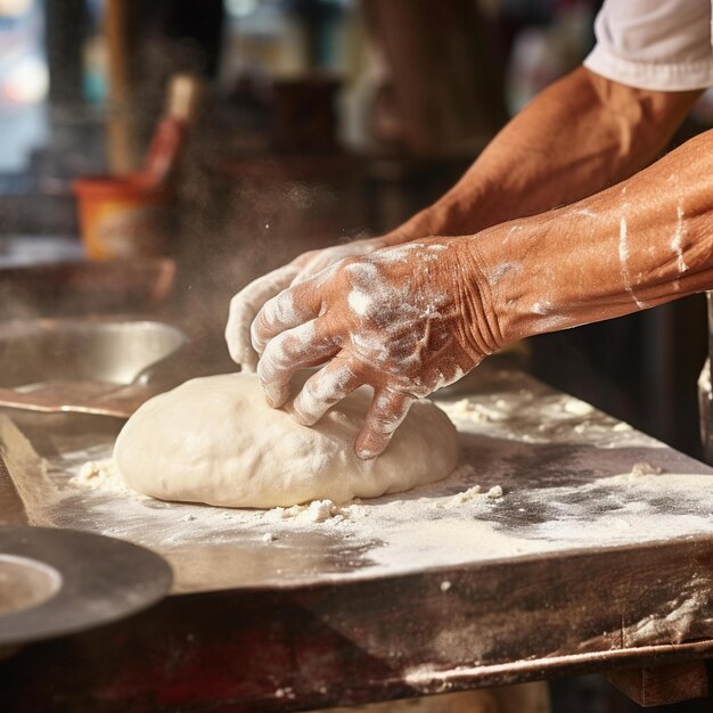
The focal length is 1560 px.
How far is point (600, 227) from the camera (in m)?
1.111
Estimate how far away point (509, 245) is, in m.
1.143
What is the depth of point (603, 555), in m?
1.060
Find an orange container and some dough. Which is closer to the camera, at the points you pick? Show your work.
Orange container: at (122, 218), depth ≈ 211.2 cm
Dough: at (271, 449), depth ≈ 119.5 cm
Depths: 119.5 < 211.2
Answer: dough
